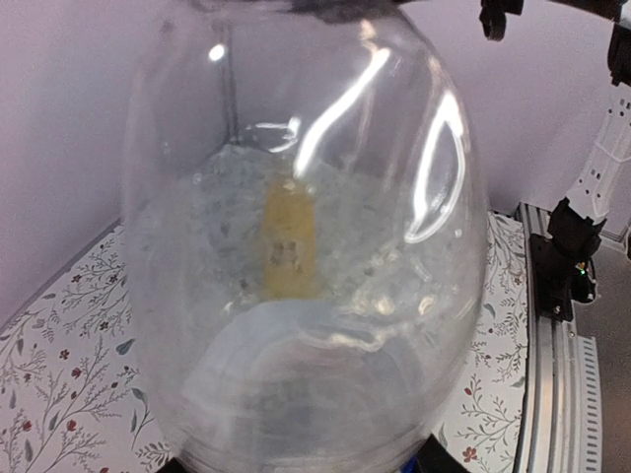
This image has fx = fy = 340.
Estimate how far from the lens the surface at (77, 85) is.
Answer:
41.9 centimeters
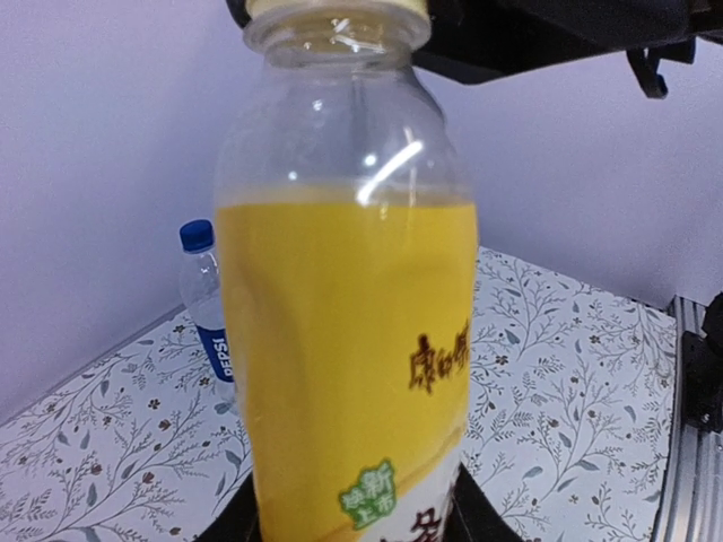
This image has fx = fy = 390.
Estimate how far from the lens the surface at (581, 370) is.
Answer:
44.6 centimeters
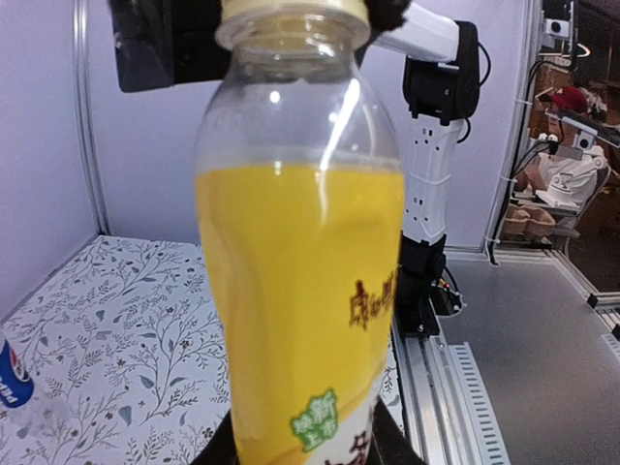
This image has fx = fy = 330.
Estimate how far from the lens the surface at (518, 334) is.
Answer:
49.4 centimeters
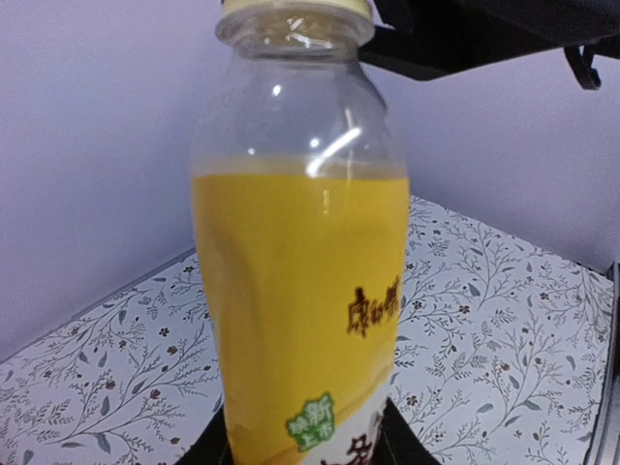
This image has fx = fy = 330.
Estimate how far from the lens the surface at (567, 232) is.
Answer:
55.8 centimeters
